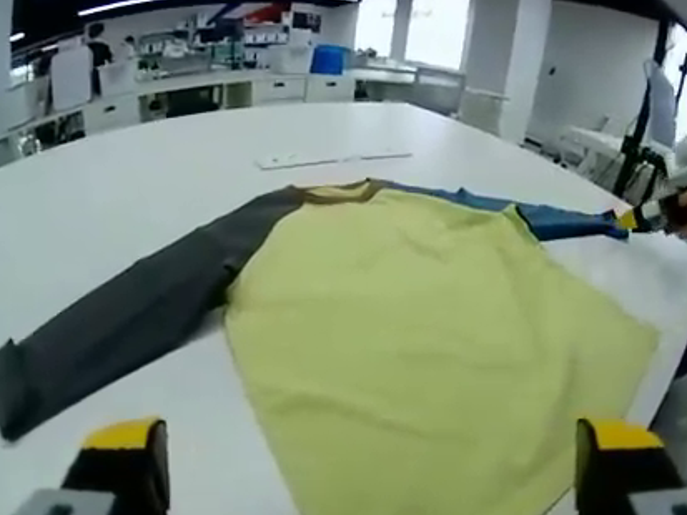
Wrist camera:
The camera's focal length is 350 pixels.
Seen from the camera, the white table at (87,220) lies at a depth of 0.40 metres.
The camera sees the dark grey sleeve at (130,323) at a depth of 0.24 metres.
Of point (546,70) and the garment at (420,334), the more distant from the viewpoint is point (546,70).
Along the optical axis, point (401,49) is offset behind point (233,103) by 2.74 metres.
